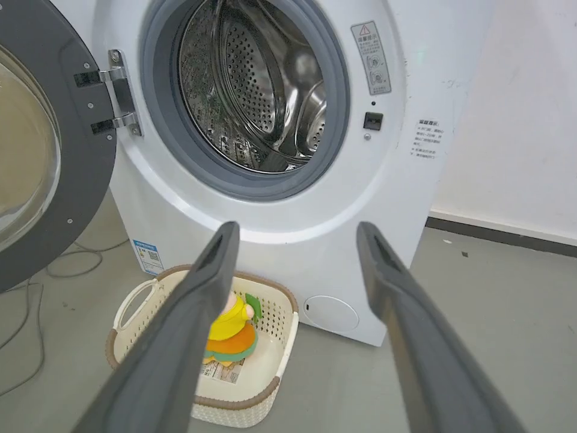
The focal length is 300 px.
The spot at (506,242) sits 907 mm from the camera.
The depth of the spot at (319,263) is 535 mm.
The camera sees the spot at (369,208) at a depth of 439 mm.
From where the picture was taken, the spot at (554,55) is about 640 mm away.
